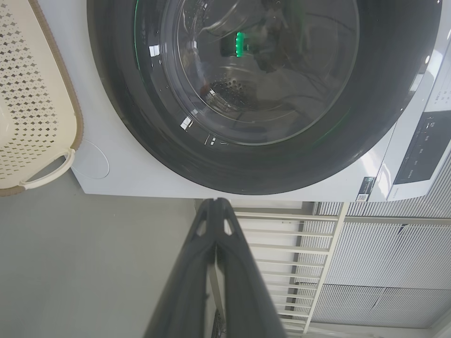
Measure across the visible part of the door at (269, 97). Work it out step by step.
True size ≈ 44.0 cm
Edge pixels: (109, 97), (410, 97)
Size in pixels = 410 − 109 = 301 px
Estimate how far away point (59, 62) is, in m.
0.368
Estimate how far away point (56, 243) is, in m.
0.502
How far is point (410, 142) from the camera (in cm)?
39.1
